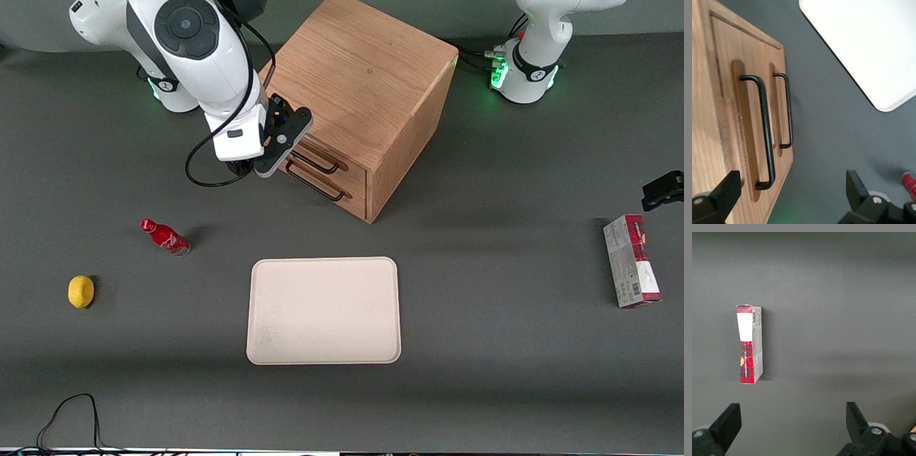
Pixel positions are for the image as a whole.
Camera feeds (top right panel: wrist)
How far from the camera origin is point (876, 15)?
0.445m

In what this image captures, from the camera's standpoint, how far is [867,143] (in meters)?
0.518

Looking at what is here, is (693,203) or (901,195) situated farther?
(901,195)

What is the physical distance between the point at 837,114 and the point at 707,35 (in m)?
0.392

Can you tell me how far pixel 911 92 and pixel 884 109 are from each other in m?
0.080

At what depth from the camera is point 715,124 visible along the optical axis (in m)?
0.194

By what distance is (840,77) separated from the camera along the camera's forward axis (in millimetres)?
490

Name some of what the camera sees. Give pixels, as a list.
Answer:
- thin black wire handle (767, 135)

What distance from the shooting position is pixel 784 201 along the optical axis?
0.600 meters

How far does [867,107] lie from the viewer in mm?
496

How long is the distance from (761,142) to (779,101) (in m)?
0.145

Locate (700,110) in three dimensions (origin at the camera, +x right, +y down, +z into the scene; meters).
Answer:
(-0.112, -0.002, 0.193)

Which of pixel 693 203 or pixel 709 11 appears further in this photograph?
pixel 709 11

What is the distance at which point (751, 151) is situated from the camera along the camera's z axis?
258 millimetres

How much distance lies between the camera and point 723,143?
0.202 meters

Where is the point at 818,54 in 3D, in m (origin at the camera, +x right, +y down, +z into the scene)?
(0.038, -0.154, 0.485)

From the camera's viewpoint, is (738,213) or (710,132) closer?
(710,132)

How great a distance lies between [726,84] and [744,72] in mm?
44
